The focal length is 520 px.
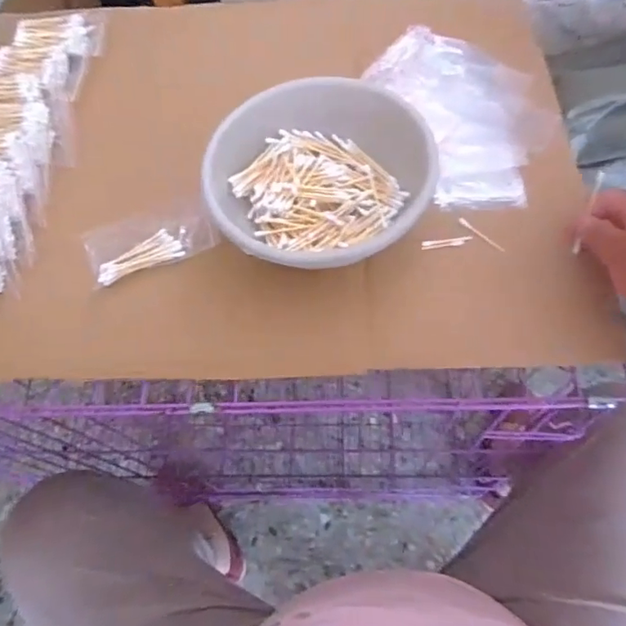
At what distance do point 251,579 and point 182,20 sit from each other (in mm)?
832

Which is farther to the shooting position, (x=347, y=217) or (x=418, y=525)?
(x=418, y=525)

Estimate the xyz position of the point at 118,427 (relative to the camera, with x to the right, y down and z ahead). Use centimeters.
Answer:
(-38.2, 22.4, 102.4)

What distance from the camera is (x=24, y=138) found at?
1.666 ft

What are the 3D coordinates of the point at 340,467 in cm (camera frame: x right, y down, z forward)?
(5.0, 28.2, 95.2)

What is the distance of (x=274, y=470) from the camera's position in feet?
3.095

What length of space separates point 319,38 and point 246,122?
11.14 inches

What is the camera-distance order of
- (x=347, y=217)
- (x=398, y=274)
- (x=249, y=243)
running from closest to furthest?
(x=249, y=243) < (x=347, y=217) < (x=398, y=274)

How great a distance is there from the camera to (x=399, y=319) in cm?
54.7

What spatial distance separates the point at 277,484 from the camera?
93.4cm

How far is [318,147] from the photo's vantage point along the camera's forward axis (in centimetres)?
49.7

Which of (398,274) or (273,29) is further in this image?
(273,29)

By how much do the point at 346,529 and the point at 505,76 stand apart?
736mm

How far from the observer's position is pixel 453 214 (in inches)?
18.74

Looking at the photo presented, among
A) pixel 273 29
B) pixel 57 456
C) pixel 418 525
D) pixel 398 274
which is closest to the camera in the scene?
pixel 398 274

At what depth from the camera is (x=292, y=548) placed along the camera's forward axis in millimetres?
888

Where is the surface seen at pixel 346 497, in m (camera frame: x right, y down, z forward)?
(0.061, 0.330, 0.934)

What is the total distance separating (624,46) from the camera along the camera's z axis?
87.2cm

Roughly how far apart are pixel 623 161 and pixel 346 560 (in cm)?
74.6

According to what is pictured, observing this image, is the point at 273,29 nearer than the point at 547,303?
No

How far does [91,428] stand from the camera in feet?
3.354

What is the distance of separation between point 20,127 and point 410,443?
0.769m

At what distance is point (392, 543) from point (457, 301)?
0.564 metres
